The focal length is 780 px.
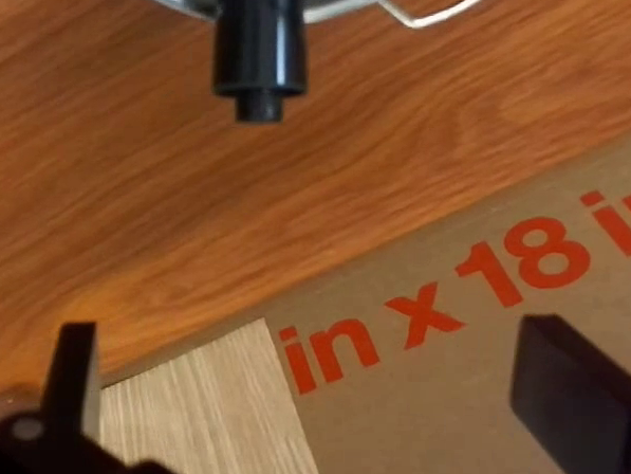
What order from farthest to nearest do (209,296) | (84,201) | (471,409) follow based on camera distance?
1. (209,296)
2. (471,409)
3. (84,201)

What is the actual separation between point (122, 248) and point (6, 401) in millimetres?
84

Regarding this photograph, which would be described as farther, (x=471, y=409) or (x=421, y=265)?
(x=421, y=265)

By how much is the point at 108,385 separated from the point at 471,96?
7.31 inches

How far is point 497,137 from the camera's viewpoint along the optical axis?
287mm

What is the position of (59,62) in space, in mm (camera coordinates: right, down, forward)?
(-72, -49, 212)

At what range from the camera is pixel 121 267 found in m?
0.275

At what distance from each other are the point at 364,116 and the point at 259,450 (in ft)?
0.415

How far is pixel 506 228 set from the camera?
1.004ft

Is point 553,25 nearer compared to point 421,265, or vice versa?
point 553,25

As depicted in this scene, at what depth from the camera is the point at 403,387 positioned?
0.284 meters

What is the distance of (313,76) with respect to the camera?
0.798 feet

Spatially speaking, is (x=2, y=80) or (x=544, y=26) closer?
(x=2, y=80)

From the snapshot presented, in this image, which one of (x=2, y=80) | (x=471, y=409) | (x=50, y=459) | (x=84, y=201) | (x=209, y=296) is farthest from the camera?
(x=209, y=296)

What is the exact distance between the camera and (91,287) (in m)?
0.278

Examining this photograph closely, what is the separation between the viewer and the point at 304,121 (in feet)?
0.834

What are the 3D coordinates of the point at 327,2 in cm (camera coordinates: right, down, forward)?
(0.2, -4.5, 15.4)

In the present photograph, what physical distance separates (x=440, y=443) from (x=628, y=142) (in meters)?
0.132

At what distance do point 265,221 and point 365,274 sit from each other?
5.2 centimetres

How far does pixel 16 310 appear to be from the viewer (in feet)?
0.904

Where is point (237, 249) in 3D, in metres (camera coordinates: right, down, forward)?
(-0.029, 0.005, 0.286)

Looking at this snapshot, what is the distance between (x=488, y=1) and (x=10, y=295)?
0.613 ft

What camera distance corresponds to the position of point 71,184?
242 mm
